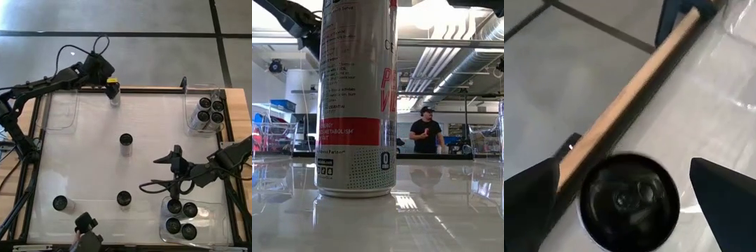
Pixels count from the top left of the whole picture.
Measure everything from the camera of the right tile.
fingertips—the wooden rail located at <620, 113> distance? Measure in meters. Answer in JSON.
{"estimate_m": 0.200}
